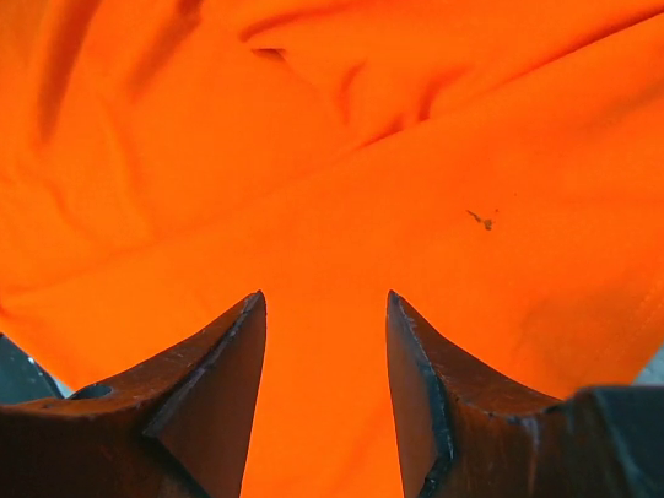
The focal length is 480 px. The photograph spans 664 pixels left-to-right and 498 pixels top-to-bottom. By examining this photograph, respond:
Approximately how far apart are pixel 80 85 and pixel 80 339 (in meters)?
0.181

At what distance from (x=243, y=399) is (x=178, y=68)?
0.788 feet

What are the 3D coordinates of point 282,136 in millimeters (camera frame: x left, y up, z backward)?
(28, 64, -274)

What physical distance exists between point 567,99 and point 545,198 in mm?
45

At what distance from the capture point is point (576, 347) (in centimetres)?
22.9

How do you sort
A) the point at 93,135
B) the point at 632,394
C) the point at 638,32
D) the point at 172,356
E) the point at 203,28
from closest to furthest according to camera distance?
the point at 632,394 < the point at 172,356 < the point at 638,32 < the point at 203,28 < the point at 93,135

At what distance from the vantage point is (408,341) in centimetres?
10.4

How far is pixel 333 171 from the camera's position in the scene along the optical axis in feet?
0.858

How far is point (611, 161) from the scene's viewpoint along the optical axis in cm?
21.2

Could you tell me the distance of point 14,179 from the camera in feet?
1.191

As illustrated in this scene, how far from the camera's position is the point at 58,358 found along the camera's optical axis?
36.9 cm

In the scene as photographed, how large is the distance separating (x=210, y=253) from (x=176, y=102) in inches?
3.76

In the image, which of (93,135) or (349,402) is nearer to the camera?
(349,402)

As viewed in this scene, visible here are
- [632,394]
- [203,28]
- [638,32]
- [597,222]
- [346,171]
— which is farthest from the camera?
[203,28]

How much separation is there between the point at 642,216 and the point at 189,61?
0.257m

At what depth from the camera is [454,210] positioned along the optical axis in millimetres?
242

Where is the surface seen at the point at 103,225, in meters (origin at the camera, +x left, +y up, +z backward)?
(0.158, 0.017, -0.335)

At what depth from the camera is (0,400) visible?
40.2cm

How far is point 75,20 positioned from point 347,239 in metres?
0.232

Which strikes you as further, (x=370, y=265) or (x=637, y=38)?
(x=370, y=265)

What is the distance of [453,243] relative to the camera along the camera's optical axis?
0.245 m

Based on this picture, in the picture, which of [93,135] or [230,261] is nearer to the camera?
[230,261]

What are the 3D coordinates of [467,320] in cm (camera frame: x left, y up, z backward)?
(-7.0, -3.7, -24.7)
